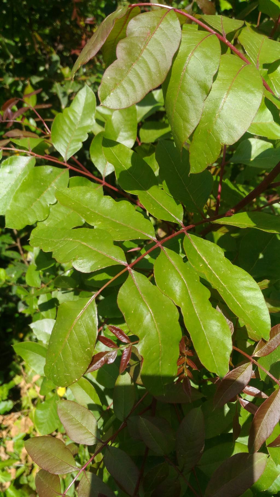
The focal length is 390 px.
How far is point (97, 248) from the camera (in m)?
0.264
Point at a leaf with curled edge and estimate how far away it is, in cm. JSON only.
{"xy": [230, 284], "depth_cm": 25.1}
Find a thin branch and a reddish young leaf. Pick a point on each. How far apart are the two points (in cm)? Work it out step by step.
Thin branch: at (206, 29), depth: about 24.1 cm
Reddish young leaf: at (233, 384), depth: about 25.6 cm
Gap in the image plane: about 22.7 cm
Depth gap = 25.6 - 24.1 = 1.5 cm
Straight-line distance = sqrt(gap in the image plane^2 + depth gap^2) = sqrt(22.7^2 + 1.5^2) = 22.7 cm
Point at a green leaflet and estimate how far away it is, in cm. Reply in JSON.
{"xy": [195, 310], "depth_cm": 24.6}
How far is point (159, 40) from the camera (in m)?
0.215
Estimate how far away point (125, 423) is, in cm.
30.1
